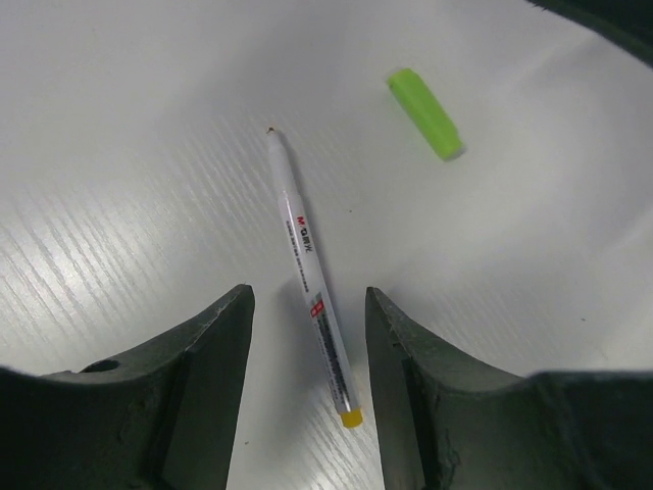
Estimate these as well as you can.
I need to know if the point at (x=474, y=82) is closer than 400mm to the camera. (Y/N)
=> Y
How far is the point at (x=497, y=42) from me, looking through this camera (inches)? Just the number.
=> 7.1
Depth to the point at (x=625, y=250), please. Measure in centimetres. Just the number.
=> 18.3
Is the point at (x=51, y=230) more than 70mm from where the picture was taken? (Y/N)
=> Y
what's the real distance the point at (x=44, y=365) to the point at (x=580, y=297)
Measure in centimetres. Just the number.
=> 23.6
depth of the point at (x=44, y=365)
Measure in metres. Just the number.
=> 0.165
